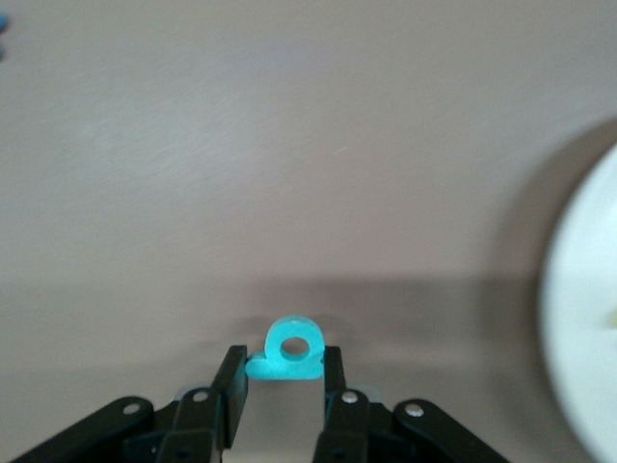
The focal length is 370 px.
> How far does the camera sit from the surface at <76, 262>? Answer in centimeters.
Roughly 18.0 cm.
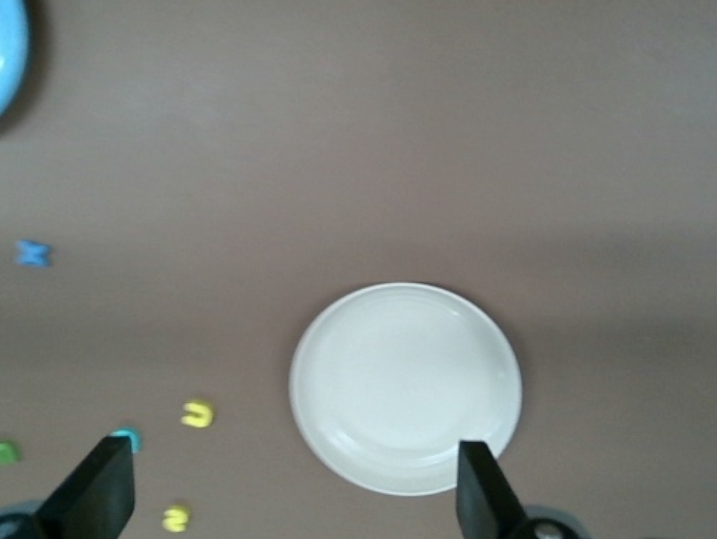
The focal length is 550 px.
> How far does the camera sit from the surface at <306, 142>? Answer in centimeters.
Roughly 47.7 cm.
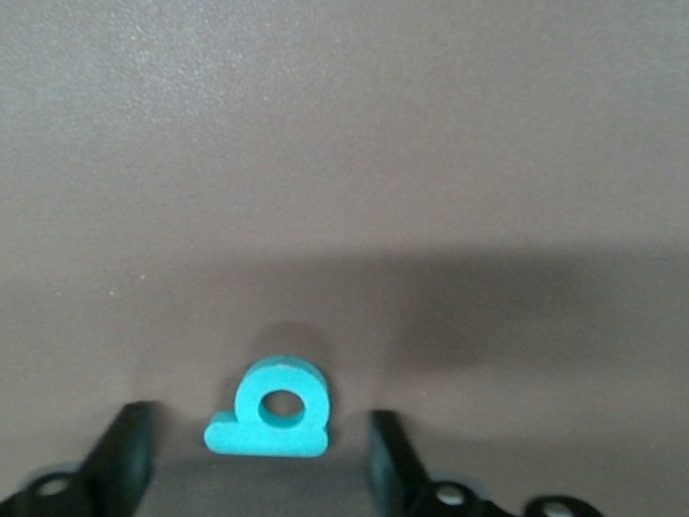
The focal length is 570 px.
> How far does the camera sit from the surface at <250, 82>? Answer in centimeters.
Roughly 14.3 cm.
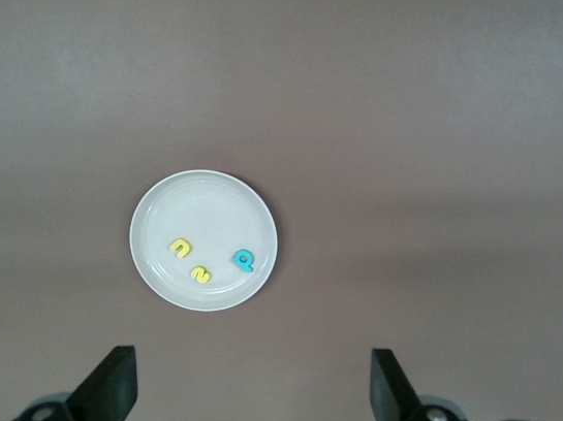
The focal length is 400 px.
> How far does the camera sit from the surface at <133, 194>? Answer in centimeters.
Roughly 55.0 cm.
